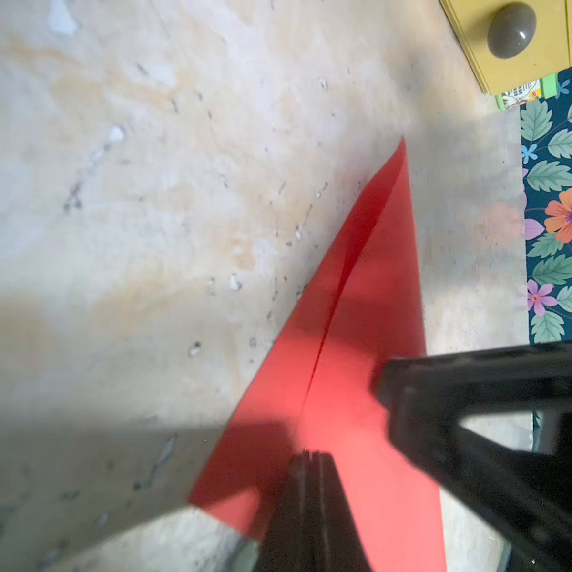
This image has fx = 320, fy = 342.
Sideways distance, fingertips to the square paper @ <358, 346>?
right: 1.5cm

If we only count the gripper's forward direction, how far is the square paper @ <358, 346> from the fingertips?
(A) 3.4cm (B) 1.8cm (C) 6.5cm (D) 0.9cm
(A) 3.4cm

